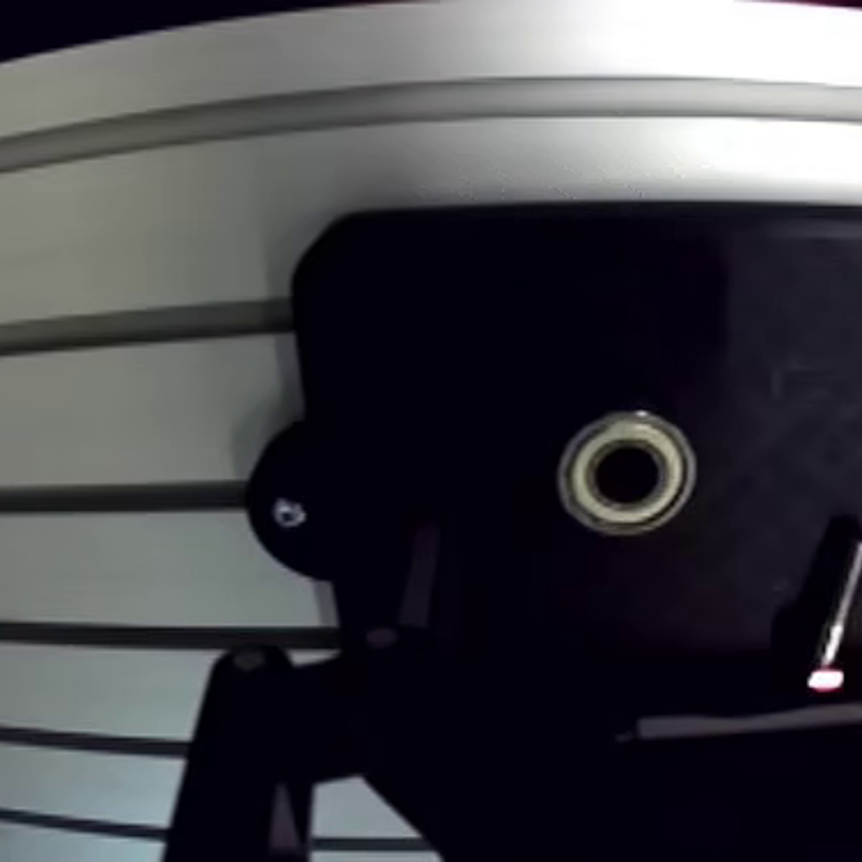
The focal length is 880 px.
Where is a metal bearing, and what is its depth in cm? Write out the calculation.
Pixel: (633, 434)
Opposite edges: (558, 472), (693, 472)
Apparent span = 693 - 558 = 135 px
Physical span ≈ 3.4 cm
Depth = focal length × physical span / apparent span = 880 × 3.4 / 135 = 22.2 cm
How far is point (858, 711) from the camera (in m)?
0.250
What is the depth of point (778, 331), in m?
0.210
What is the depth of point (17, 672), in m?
0.259
